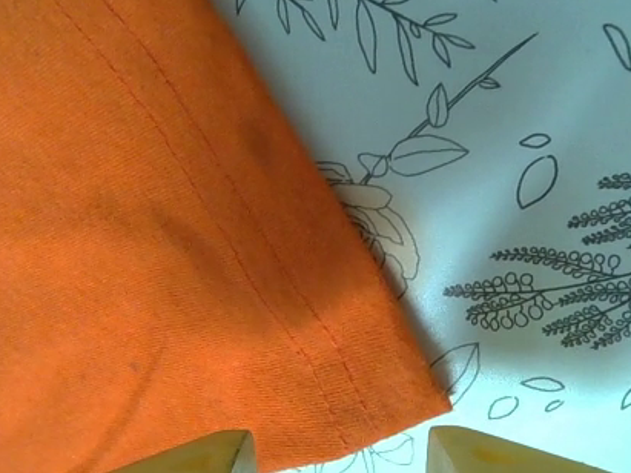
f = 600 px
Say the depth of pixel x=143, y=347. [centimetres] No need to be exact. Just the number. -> 12
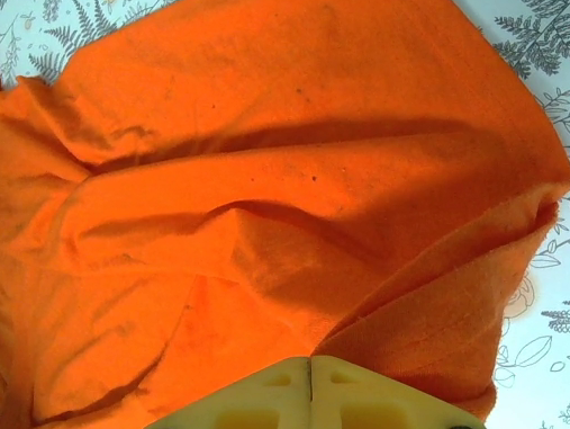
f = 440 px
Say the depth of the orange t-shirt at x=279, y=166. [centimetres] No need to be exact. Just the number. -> 24
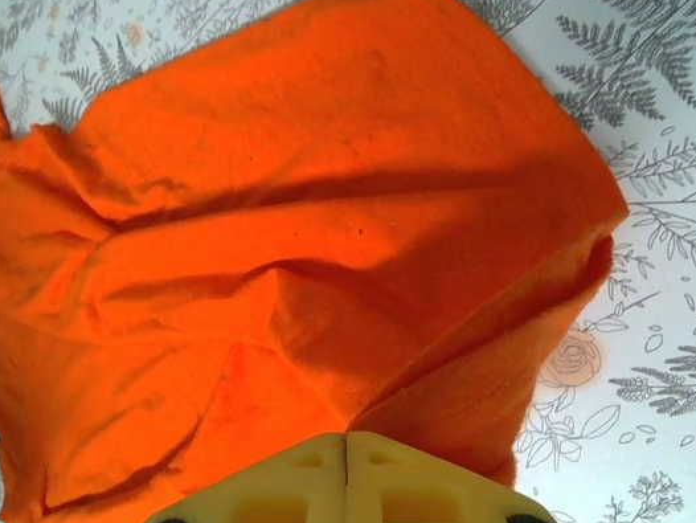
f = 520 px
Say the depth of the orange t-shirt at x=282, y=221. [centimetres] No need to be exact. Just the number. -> 27
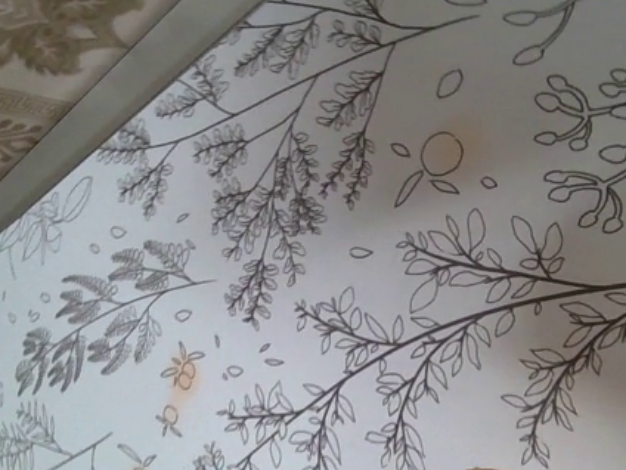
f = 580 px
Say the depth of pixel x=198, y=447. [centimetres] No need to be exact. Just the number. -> 16
